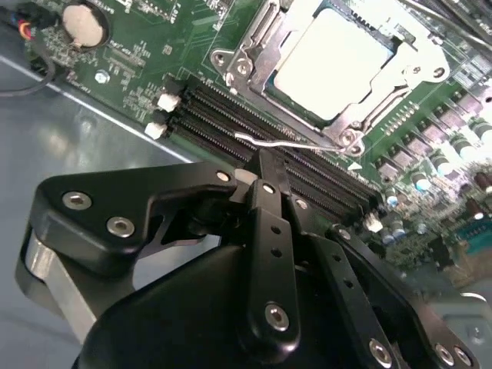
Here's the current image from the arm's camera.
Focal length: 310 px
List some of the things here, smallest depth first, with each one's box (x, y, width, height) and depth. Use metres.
- black RAM slot: [182, 98, 185, 110], 0.178 m
- black RAM slot: [181, 101, 180, 113], 0.179 m
- black RAM slot: [189, 83, 185, 116], 0.181 m
- green computer motherboard: [34, 0, 458, 269], 0.181 m
- black RAM slot: [175, 110, 182, 106], 0.190 m
- black RAM slot: [170, 115, 177, 107], 0.190 m

